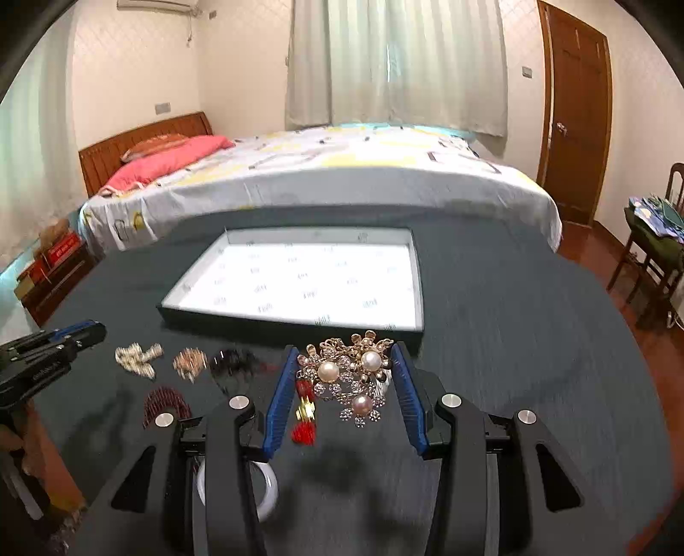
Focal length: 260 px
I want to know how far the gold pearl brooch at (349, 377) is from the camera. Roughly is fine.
Approx. 5 in.
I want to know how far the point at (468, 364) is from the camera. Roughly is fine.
Approx. 9 in.
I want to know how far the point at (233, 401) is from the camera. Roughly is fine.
Approx. 3 in.
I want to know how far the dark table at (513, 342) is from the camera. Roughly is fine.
Approx. 10 in.
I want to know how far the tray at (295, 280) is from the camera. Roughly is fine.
Approx. 14 in.
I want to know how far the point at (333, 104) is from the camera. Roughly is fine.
Approx. 63 in.
